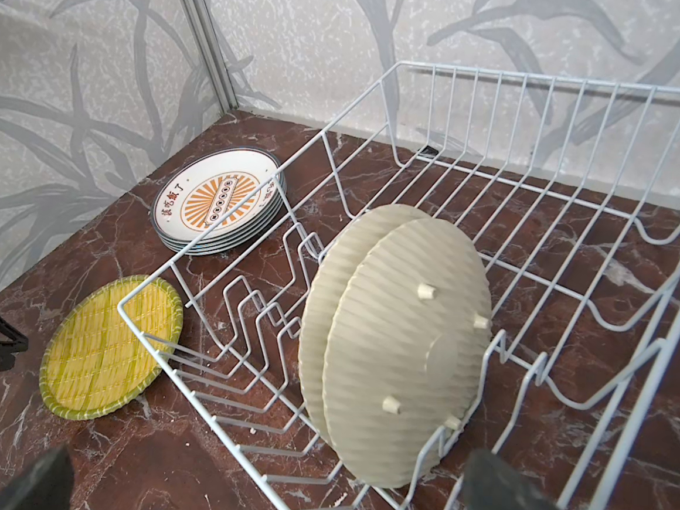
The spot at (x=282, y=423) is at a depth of 0.365 m.
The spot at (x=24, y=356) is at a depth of 0.451 m.
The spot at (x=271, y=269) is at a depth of 0.489 m.
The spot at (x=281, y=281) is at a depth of 0.475 m.
